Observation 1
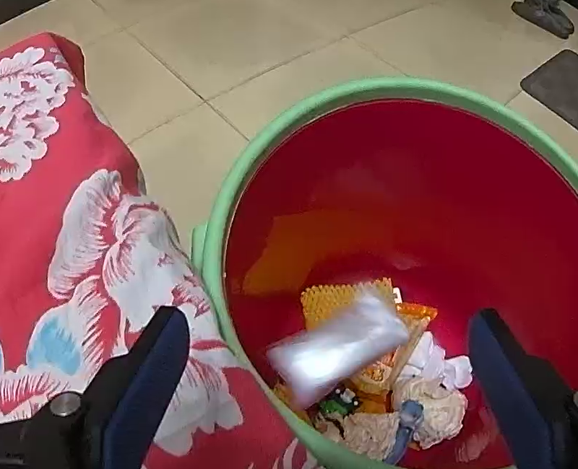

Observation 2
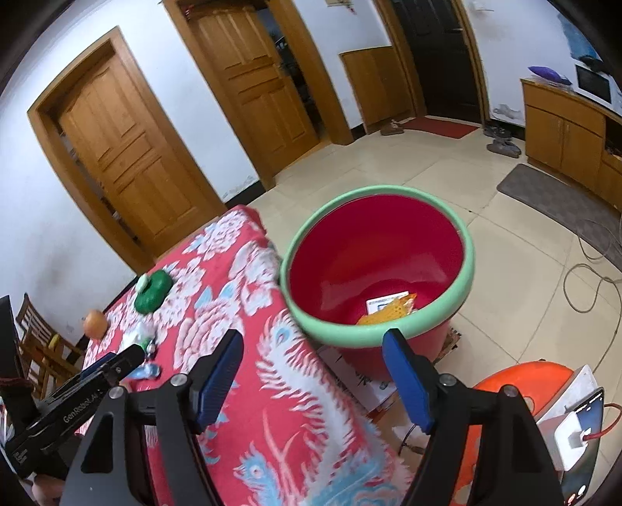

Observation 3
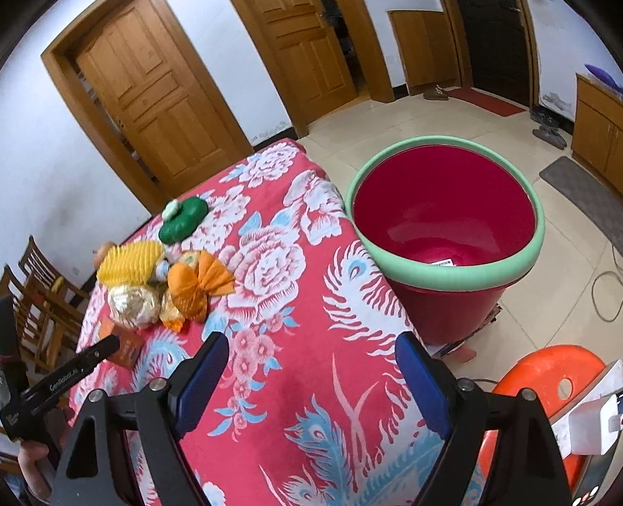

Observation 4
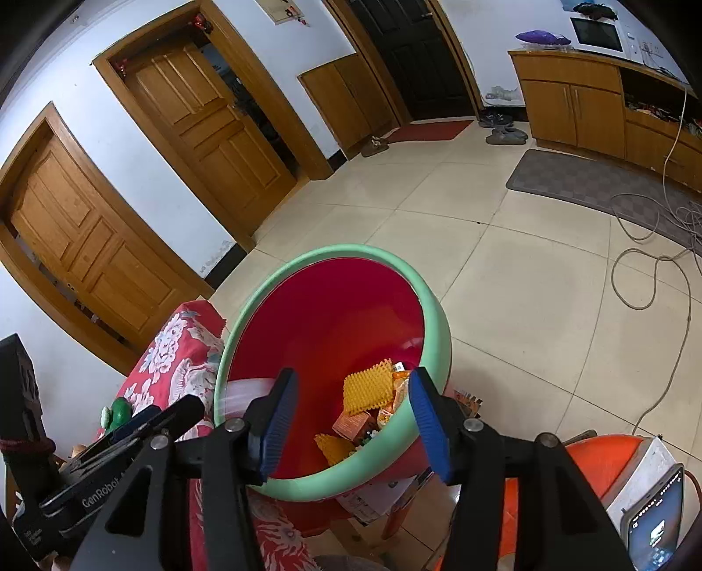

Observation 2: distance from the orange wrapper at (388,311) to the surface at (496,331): 48.4 cm
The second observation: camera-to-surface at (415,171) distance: 132.3 cm
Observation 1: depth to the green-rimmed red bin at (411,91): 26.6 cm
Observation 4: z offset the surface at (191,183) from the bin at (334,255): 112.0 cm
